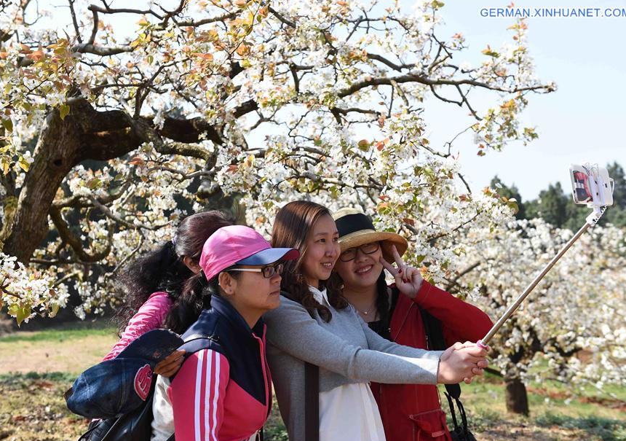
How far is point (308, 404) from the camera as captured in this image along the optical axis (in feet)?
6.82

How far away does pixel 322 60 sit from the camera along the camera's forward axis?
543cm

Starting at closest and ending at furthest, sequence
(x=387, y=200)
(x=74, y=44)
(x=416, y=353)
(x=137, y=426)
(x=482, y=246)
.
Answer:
(x=137, y=426) → (x=416, y=353) → (x=387, y=200) → (x=74, y=44) → (x=482, y=246)

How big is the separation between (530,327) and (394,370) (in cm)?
877

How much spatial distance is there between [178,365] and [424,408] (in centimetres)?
114

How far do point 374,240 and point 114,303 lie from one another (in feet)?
21.0

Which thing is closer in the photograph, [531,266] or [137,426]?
[137,426]

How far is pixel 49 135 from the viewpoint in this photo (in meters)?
5.51

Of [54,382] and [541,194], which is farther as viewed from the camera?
[541,194]

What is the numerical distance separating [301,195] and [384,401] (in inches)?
112

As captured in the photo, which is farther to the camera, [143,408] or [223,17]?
[223,17]

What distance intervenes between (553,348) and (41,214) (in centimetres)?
807

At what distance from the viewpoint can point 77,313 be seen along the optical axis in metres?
8.31

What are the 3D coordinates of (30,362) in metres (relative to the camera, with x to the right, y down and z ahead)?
(-6.17, 3.10, 13.43)

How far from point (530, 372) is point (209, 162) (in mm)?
7093

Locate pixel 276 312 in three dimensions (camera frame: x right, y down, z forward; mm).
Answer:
(-130, 325, 2180)

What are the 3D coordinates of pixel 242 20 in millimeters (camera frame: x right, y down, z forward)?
(-497, -1416, 4366)

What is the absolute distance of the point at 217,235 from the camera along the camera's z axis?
2.04m

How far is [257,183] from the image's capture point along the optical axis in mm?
4577

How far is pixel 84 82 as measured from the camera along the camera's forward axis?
393 cm

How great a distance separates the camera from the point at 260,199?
14.5 ft

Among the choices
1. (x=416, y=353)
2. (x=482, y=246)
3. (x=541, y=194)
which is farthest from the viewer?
(x=541, y=194)

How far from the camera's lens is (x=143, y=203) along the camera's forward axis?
11.1 meters
